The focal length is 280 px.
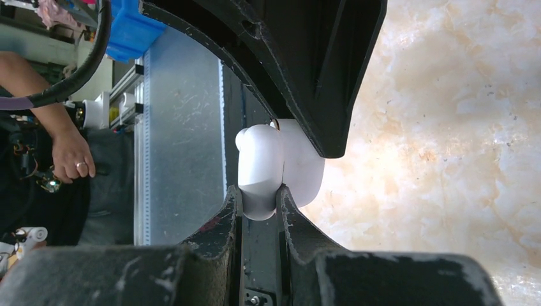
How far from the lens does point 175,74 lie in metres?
0.676

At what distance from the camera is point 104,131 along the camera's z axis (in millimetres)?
946

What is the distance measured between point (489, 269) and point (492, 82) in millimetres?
161

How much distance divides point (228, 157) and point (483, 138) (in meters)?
0.369

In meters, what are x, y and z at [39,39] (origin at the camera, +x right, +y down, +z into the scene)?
(-3.778, -1.889, 4.450)

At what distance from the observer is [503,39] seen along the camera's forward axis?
23.3 cm

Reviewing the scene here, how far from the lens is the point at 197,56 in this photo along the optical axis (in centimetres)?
60.1

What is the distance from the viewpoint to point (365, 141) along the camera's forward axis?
1.044 feet

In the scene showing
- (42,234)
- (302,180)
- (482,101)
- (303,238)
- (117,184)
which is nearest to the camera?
(303,238)

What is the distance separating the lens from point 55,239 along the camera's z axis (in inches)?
31.79

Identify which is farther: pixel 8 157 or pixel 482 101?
pixel 8 157

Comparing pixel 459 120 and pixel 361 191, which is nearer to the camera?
pixel 459 120

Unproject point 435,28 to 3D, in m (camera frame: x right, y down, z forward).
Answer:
(0.163, -0.126, 0.271)

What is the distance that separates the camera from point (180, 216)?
614 mm

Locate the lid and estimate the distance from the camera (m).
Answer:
[258,167], 0.131 m

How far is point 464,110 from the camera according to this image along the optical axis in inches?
9.86

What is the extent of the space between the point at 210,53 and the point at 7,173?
655 millimetres

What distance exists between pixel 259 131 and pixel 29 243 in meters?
0.893
